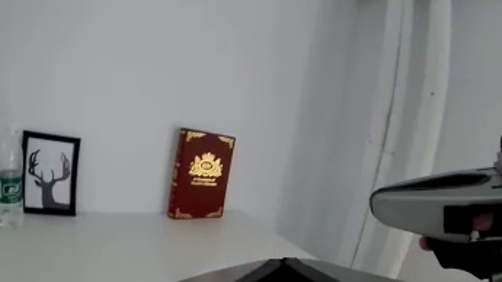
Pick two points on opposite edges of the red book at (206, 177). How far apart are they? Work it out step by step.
Physical size ≈ 17.4 cm
Edges: (173, 172), (228, 181)
Size in the image = √((228 − 173)² + (181 − 172)²) = 56 px
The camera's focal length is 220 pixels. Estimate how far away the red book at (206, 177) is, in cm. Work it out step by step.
Depth = focal length × physical size / size in the image = 220 × 17.4 / 56 = 68.4 cm
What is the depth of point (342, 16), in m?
1.048
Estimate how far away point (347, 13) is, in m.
1.069
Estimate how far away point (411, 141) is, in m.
0.736
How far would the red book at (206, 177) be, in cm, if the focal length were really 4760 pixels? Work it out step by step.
Depth = focal length × physical size / size in the image = 4760 × 17.4 / 56 = 1479.0 cm
